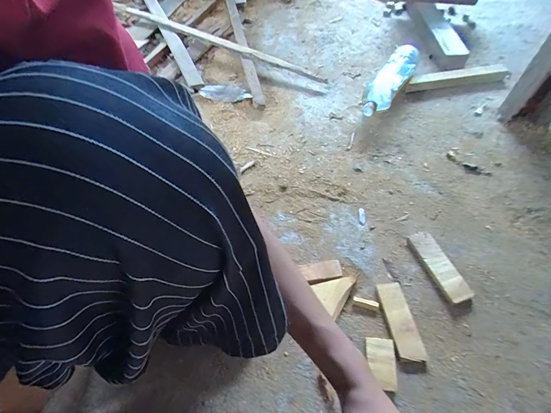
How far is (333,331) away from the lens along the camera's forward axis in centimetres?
30.2

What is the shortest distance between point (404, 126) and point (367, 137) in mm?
117

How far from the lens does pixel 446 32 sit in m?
0.996

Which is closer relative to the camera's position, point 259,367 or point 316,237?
point 259,367

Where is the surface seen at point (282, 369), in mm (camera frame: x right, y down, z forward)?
(11, 252, 469)

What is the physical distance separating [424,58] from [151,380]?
1.144 m

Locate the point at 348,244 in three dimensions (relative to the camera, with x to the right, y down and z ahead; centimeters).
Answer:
(14.2, 7.4, 59.2)

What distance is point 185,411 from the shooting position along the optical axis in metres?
0.441

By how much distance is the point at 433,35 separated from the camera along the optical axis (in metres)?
0.997

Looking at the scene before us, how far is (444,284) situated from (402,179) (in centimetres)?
25.6

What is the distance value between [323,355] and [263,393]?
0.718 ft

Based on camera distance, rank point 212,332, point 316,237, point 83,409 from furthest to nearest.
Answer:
point 316,237 → point 83,409 → point 212,332

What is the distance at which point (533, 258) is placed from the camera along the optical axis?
565 mm

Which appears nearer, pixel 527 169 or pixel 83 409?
pixel 83 409

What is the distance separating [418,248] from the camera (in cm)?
57.6

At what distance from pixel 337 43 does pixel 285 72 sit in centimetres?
26.9

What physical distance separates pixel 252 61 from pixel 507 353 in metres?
0.988

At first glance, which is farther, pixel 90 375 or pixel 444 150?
pixel 444 150

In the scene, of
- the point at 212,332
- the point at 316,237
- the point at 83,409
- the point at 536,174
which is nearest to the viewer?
the point at 212,332

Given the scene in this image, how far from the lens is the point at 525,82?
737 mm

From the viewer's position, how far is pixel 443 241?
59.3 cm

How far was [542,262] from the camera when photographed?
0.560 metres

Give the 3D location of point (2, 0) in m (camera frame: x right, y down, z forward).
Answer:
(-0.120, -0.091, 0.134)
